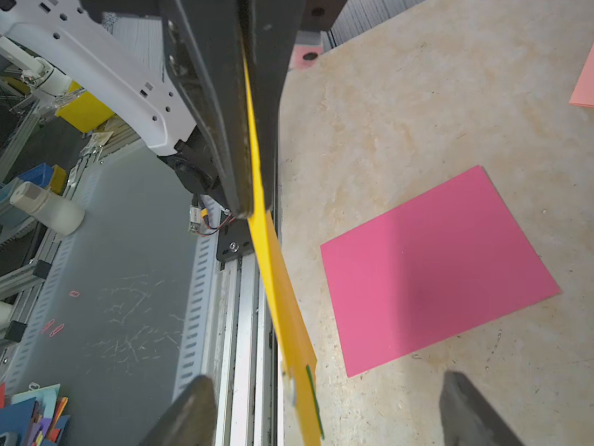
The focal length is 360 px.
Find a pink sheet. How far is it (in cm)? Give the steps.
Location: (435, 269)
Edges: (333, 306), (519, 228)
Apparent span = √((519 − 333)² + (306 − 228)²) = 202 px
True span ≈ 20.5 cm
Distance from the camera = focal length × true span / apparent span = 360 × 20.5 / 202 = 36.5 cm
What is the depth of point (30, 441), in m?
0.46
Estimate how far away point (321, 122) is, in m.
0.57
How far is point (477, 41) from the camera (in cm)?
50.7
